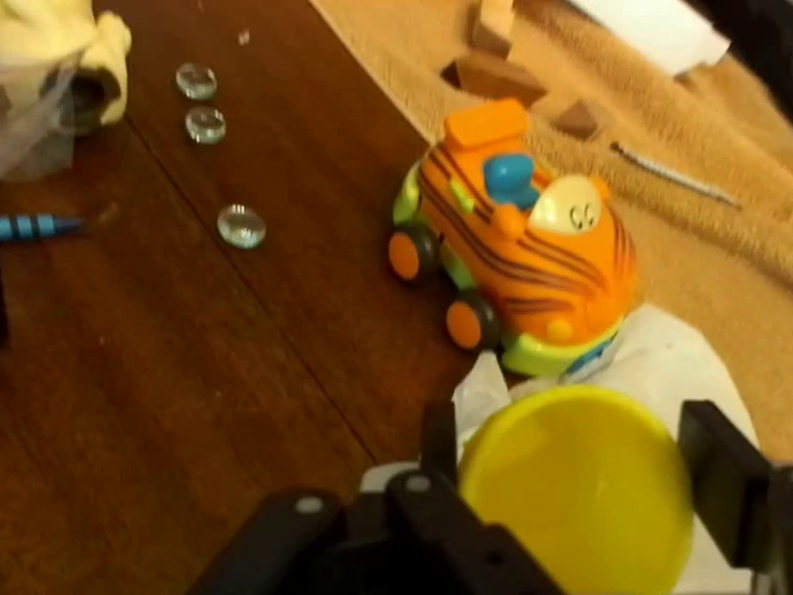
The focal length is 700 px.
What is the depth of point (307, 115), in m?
0.383
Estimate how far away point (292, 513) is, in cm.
11.4
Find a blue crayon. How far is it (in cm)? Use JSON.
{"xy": [33, 227], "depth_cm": 26.8}
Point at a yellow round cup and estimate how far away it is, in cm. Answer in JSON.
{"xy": [584, 507], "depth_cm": 16.2}
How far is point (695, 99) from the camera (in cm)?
51.7
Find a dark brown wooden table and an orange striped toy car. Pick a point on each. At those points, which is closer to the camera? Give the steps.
Dark brown wooden table: at (210, 411), depth ~ 25.6 cm
Orange striped toy car: at (530, 258), depth ~ 28.9 cm
Comparison: 25.6 < 28.9
Answer: dark brown wooden table
